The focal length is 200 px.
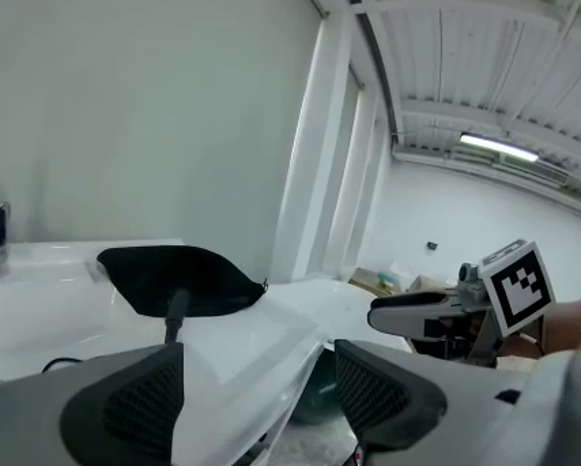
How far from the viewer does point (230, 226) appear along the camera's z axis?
0.96 metres

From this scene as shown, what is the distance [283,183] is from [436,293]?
115.1 cm

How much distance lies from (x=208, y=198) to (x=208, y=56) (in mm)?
570

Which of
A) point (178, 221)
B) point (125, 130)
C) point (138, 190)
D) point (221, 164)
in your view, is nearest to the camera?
point (125, 130)

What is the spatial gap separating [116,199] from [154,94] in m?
0.35

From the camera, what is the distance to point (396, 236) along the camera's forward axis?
3.83 metres

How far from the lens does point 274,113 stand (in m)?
1.04

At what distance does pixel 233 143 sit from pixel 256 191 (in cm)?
29.0

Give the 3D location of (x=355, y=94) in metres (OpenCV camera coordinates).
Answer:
(0.749, -1.506, 2.040)

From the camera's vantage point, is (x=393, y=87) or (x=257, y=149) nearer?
(x=257, y=149)

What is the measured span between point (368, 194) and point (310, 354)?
286.7cm

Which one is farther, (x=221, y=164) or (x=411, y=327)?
(x=221, y=164)

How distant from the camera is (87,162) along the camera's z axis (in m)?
0.38

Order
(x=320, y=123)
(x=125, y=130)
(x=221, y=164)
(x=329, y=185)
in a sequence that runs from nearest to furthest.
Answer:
1. (x=125, y=130)
2. (x=221, y=164)
3. (x=320, y=123)
4. (x=329, y=185)

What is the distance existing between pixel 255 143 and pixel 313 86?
28.02 inches

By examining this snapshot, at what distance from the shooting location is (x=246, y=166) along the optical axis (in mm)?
964

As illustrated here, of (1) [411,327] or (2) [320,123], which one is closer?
(1) [411,327]

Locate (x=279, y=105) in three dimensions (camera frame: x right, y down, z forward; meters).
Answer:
(-0.044, -0.720, 1.072)

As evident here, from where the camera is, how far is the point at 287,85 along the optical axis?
1.09 metres

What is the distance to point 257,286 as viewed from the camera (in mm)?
409

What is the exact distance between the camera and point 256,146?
98.8cm

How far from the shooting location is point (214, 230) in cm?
86.9

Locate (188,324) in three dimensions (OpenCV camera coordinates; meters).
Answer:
(-0.163, 0.150, 0.289)
